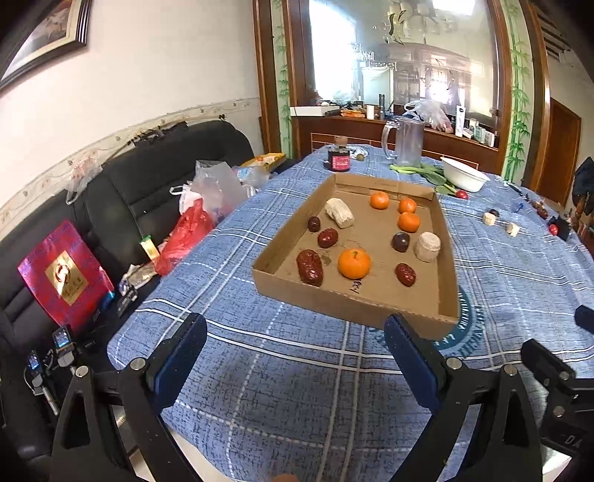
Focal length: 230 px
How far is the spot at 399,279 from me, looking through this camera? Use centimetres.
23.8 centimetres

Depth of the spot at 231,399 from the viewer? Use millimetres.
142 millimetres

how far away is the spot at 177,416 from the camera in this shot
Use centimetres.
12.6 centimetres

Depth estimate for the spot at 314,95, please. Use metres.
1.282 metres

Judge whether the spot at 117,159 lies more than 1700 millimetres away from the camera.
No

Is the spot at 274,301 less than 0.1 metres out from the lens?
No

